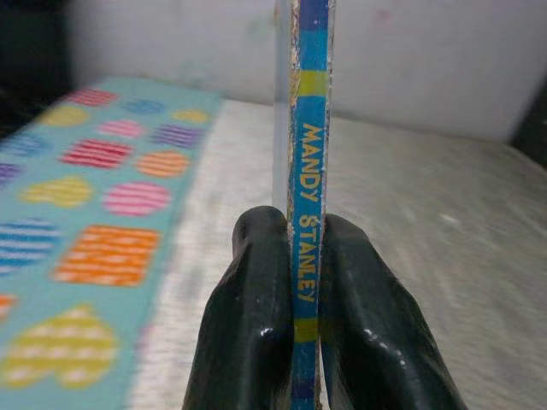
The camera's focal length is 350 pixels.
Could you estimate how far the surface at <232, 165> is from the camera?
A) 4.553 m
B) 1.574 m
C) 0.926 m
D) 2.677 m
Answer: C)
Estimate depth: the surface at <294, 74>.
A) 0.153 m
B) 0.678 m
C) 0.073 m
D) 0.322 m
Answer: C)
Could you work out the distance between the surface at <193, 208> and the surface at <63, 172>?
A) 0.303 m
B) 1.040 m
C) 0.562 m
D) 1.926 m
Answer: A)
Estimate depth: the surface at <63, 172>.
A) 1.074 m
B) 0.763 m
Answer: B)
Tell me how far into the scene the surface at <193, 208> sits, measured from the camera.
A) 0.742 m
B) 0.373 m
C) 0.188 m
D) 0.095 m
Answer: A)
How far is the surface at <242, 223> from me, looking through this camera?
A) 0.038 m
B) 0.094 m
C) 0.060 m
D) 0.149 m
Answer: B)
